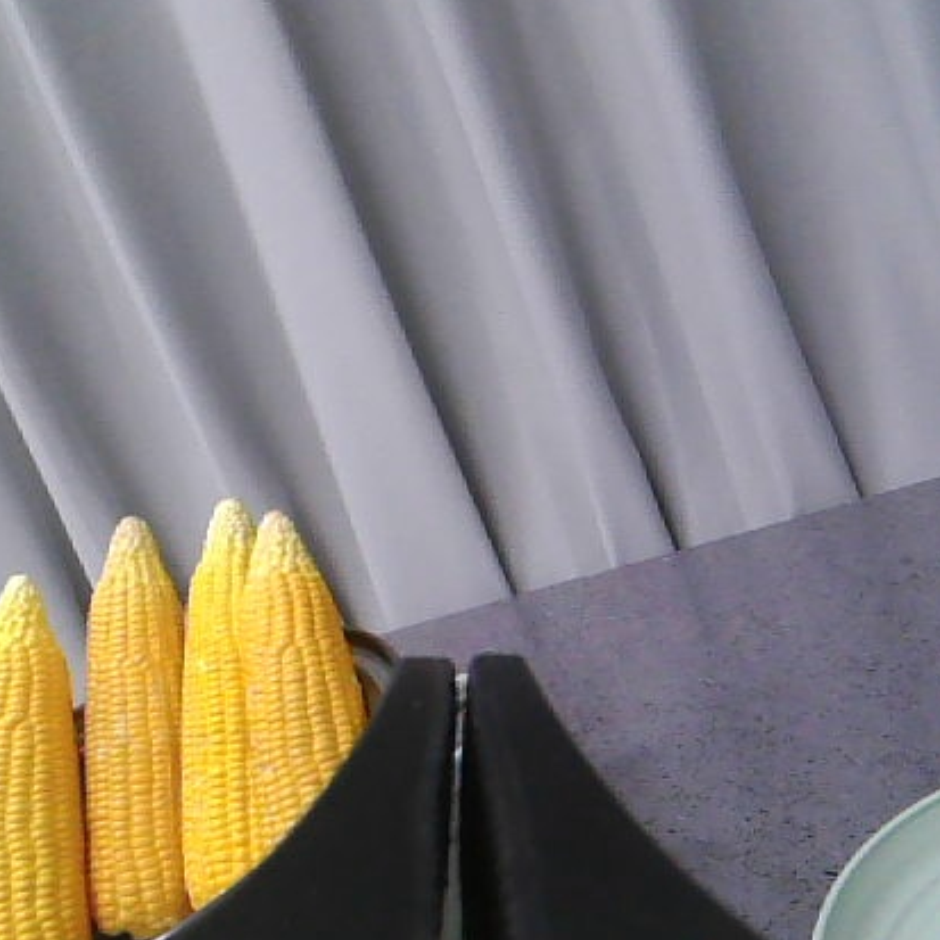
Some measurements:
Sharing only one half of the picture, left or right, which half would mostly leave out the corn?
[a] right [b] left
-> a
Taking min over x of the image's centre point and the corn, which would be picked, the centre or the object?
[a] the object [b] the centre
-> a
